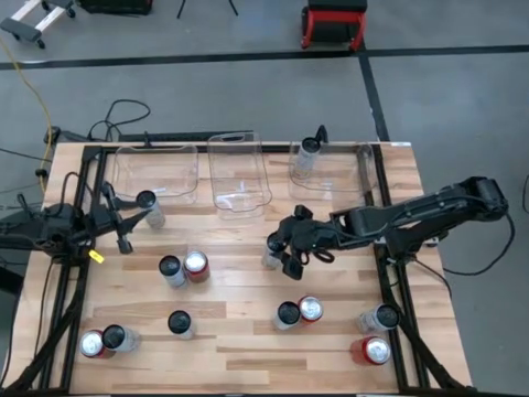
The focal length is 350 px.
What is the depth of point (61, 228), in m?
0.757
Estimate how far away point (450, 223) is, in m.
0.765
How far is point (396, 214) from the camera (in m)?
0.702
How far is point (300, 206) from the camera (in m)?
0.876
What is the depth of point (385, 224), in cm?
70.3
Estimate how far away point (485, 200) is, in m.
0.683
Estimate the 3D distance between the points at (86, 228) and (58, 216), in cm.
8.2
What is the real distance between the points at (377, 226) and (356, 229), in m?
0.040
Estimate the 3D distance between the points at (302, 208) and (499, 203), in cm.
39.3
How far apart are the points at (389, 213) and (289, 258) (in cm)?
24.0
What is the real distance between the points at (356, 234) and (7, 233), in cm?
78.2
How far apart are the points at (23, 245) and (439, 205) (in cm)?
95.3
